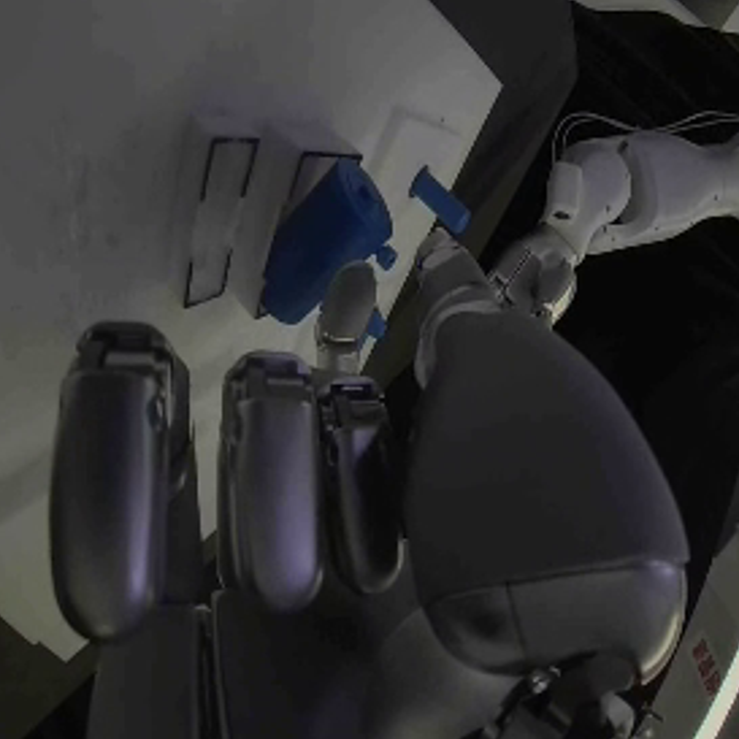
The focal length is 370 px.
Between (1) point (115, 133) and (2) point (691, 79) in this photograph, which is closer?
(1) point (115, 133)

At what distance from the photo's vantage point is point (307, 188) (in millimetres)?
136

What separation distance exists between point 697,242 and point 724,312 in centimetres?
19.7

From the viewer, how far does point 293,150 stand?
0.395 ft

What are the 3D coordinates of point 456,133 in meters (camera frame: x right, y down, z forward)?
(0.067, -0.149, 0.258)

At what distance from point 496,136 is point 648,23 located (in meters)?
1.227

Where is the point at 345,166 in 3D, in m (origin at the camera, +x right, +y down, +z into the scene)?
(-0.010, -0.062, 0.131)

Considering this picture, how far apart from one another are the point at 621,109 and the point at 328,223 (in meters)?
1.347

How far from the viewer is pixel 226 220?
0.121m

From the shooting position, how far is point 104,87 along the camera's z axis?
0.226 feet

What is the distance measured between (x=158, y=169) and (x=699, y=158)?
0.578m

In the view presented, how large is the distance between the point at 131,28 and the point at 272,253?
8.8 cm

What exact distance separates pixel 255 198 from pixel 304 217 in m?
0.019

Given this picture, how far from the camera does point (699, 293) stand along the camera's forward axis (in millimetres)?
795

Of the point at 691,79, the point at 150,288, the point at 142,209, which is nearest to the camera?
the point at 142,209

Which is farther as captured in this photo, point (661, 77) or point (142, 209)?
point (661, 77)

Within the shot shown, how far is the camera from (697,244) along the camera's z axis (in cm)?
79.1

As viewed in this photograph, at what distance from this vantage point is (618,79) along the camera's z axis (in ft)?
3.038

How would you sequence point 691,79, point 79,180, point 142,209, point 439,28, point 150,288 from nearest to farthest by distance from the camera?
point 79,180, point 142,209, point 150,288, point 439,28, point 691,79

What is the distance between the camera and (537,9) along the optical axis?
0.231m

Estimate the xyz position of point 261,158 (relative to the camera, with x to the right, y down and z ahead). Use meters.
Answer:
(-0.038, -0.058, 0.115)

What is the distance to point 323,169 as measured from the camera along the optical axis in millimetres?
135

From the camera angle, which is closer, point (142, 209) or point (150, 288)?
point (142, 209)
